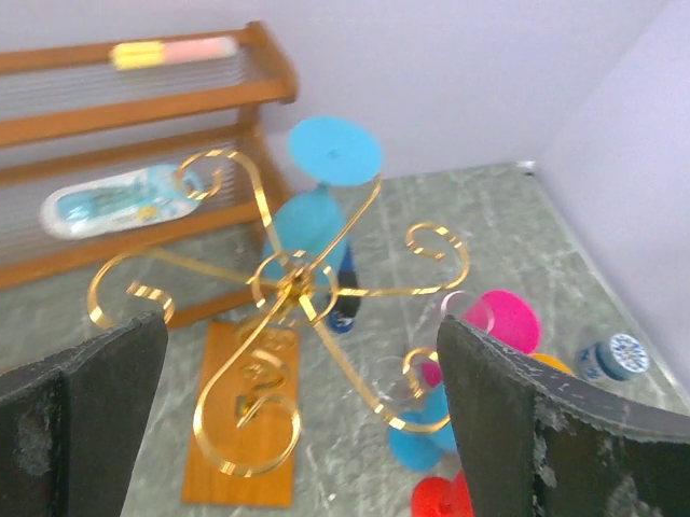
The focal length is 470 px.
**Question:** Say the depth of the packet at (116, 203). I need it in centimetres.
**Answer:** Along the camera's viewing axis, the packet at (116, 203) is 50 centimetres out.

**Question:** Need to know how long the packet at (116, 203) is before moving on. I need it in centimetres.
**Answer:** The longest side of the packet at (116, 203) is approximately 14 centimetres.

